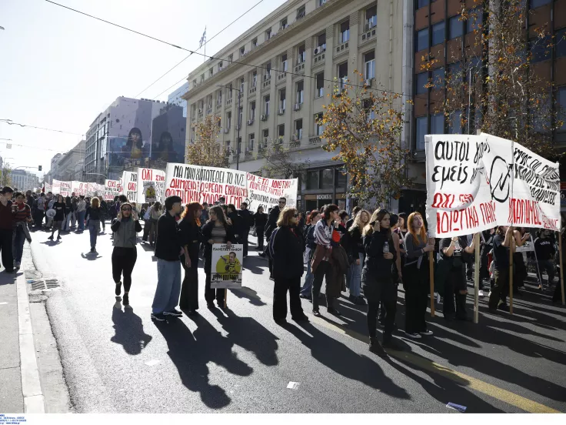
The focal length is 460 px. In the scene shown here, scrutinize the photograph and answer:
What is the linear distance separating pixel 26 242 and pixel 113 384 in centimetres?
1446

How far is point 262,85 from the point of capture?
3997cm

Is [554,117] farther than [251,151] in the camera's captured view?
No

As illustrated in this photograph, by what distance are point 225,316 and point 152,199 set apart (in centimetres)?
1115

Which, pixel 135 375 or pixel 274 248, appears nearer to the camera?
pixel 135 375

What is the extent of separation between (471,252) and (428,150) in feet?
7.73

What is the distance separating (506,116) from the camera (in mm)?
15281

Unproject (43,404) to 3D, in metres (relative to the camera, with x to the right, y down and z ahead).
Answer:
(-2.01, 1.61, 3.89)

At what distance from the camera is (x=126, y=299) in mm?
7867

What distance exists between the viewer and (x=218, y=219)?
808 cm

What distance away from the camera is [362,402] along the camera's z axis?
412 centimetres

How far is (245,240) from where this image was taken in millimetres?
14273

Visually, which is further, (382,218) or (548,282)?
(548,282)

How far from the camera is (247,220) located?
13836 mm

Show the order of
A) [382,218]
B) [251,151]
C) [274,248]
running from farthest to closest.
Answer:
[251,151]
[274,248]
[382,218]

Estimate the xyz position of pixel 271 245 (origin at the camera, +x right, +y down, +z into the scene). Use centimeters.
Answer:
(-17, 51, 723)

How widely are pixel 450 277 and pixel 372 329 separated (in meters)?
2.55

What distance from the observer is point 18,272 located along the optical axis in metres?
10.4

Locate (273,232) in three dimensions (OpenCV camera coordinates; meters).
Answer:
(-0.16, 0.33, 7.52)

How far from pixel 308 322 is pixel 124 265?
338 centimetres

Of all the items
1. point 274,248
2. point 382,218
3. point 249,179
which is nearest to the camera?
point 382,218

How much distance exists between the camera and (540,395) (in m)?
4.43

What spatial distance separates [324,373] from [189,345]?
183 cm
